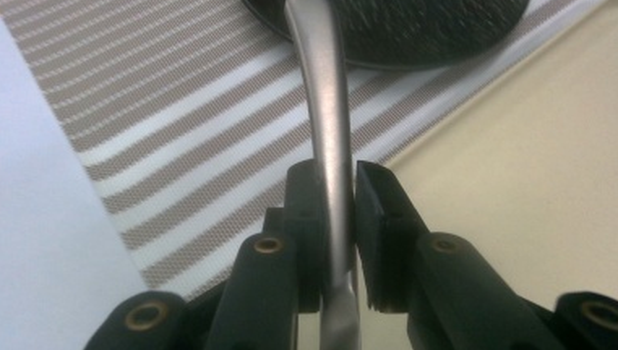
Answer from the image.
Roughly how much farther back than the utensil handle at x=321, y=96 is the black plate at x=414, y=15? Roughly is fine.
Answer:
The depth of the black plate at x=414, y=15 minus the depth of the utensil handle at x=321, y=96 comes out to 0.14 m.
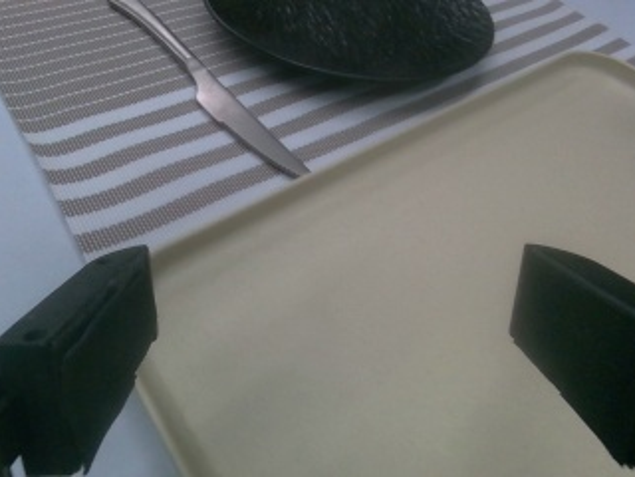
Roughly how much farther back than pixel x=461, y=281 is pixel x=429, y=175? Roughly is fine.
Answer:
The depth of pixel x=429, y=175 minus the depth of pixel x=461, y=281 comes out to 0.04 m.
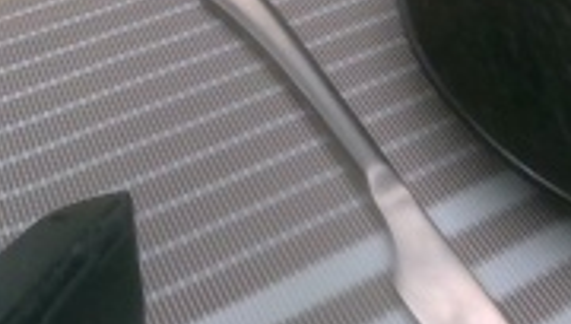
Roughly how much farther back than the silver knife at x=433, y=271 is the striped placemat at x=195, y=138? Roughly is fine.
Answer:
The depth of the striped placemat at x=195, y=138 minus the depth of the silver knife at x=433, y=271 comes out to 0.03 m.
